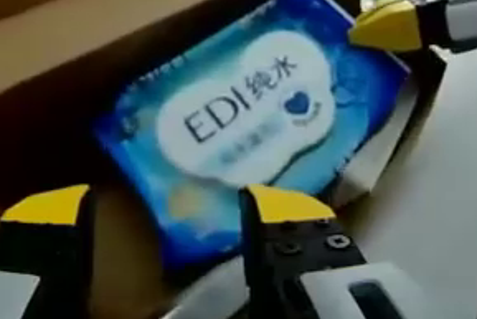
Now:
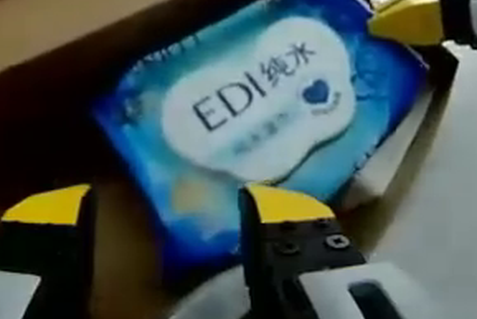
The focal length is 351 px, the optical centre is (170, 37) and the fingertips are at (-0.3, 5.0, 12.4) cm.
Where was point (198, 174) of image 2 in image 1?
[191, 182]
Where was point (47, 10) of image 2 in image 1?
[59, 26]
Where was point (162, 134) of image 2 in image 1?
[158, 146]
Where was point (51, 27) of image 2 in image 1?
[64, 42]
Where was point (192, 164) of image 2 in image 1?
[185, 173]
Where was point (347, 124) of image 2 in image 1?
[327, 132]
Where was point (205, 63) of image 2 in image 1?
[194, 80]
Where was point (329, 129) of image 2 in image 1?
[309, 138]
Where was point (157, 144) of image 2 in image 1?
[153, 156]
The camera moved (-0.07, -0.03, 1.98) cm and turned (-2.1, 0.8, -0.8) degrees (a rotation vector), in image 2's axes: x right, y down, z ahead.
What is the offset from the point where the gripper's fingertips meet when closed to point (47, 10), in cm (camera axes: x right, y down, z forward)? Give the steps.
Same point in image 1: (59, 26)
Lens distortion: small
Corrected for the turn = (59, 26) rotated by (2.1, -0.8, 0.8) degrees = (54, 11)
Parallax in x = 54 - 47 = 7 px, too small to triangulate
Depth by eye ≈ 20.8 cm
Right of the camera ≈ -7.7 cm
Down from the camera ≈ -1.6 cm
Offset = (right, down, depth) - fingertips = (-7.7, -1.6, 20.8) - (-0.3, 5.0, 12.4) = (-7.4, -6.6, 8.4) cm
Would closing now pinch that exact spot? no
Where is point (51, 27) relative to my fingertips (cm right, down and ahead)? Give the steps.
Same point in image 1: (64, 42)
Lens distortion: small
Corrected for the turn = (64, 42) rotated by (2.1, -0.8, 0.8) degrees = (59, 28)
Parallax in x = 59 - 51 = 8 px, too small to triangulate
Depth by eye ≈ 17.8 cm
Right of the camera ≈ -6.3 cm
Down from the camera ≈ -0.5 cm
Offset = (right, down, depth) - fingertips = (-6.3, -0.5, 17.8) - (-0.3, 5.0, 12.4) = (-6.0, -5.5, 5.4) cm
Would closing now pinch that exact spot? no
